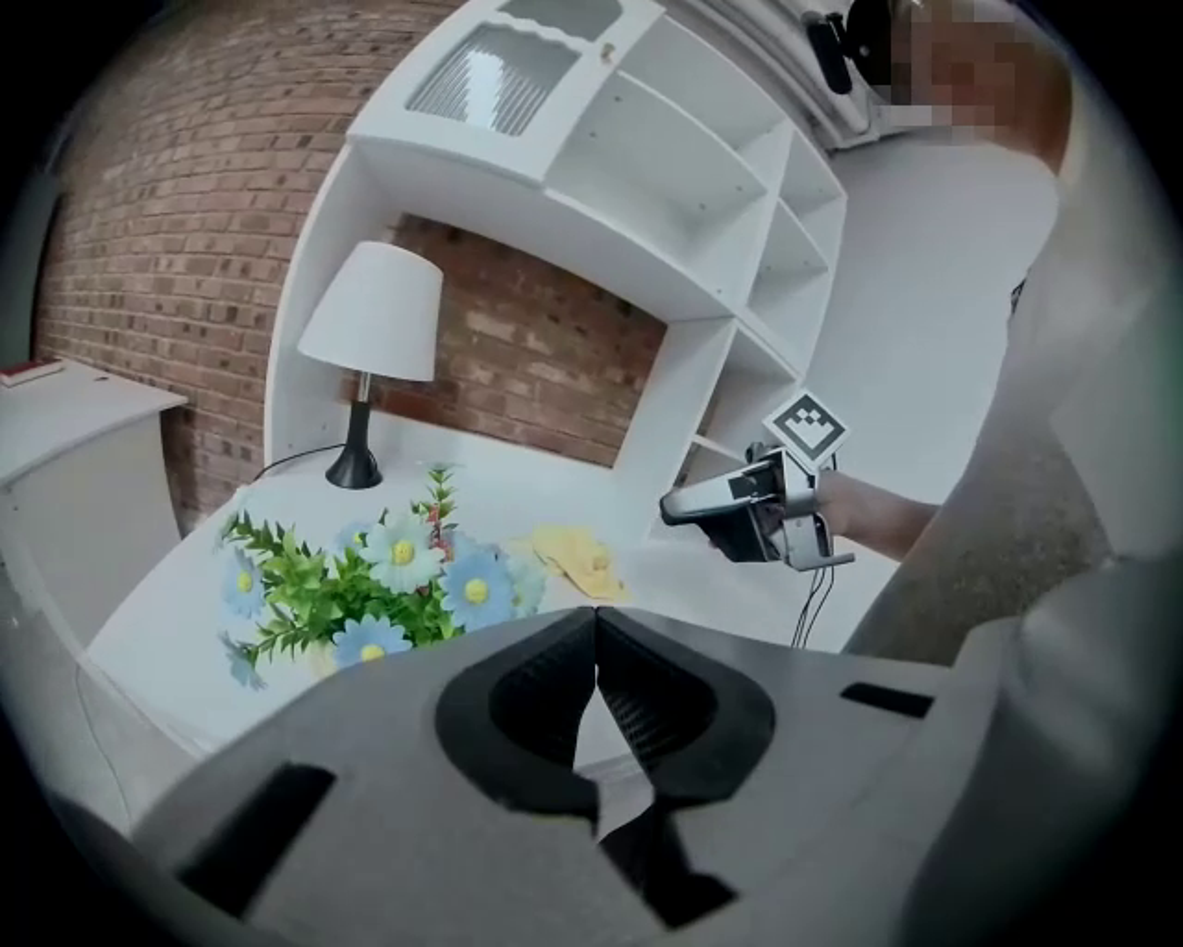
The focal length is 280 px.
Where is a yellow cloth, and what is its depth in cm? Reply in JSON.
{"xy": [573, 553], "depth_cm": 38.6}
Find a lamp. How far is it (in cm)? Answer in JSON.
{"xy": [376, 317], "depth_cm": 27.6}
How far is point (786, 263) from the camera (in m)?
0.586
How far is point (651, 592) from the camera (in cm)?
43.8
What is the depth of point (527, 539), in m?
0.459
